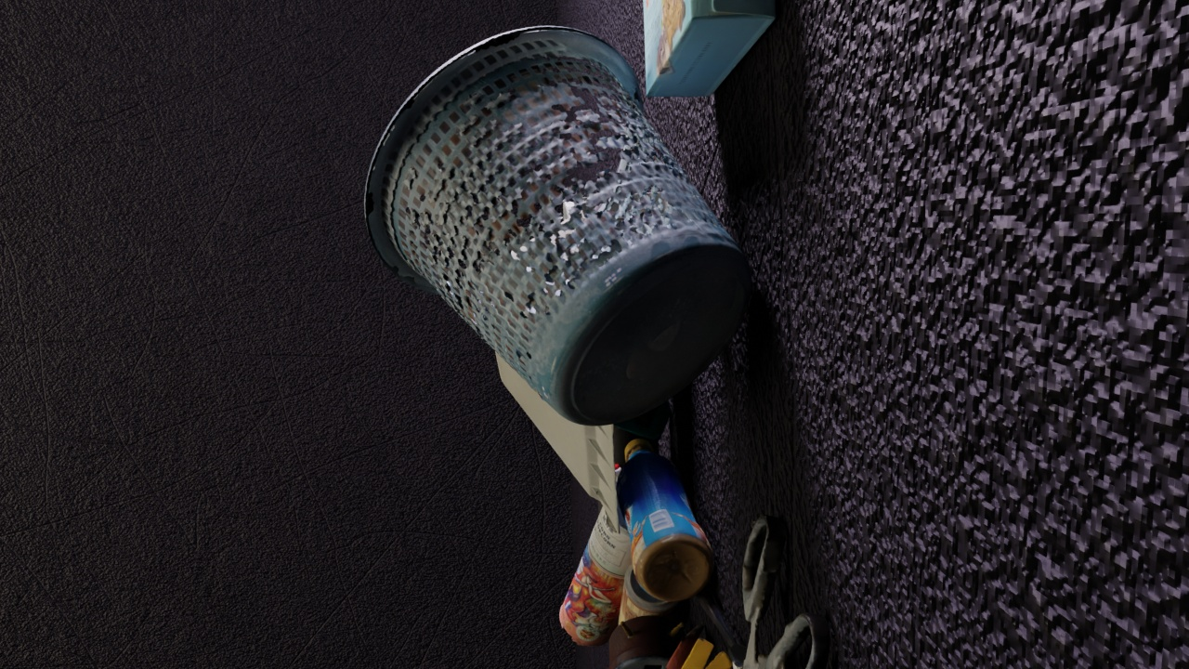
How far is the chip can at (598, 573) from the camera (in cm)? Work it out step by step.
Opposite edges: (615, 499), (568, 634)
Actual size across the view ≈ 15.2 cm
Size in the image = √((615 - 568)² + (634 - 499)²) = 143 px
Focal length ≈ 850 px
Depth = focal length × actual size / size in the image = 850 × 15.2 / 143 = 90.3 cm
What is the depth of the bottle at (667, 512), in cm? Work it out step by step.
Opposite edges: (633, 440), (686, 599)
Actual size across the view ≈ 15.2 cm
Size in the image = √((686 - 633)² + (599 - 440)²) = 168 px
Depth = focal length × actual size / size in the image = 850 × 15.2 / 168 = 76.9 cm
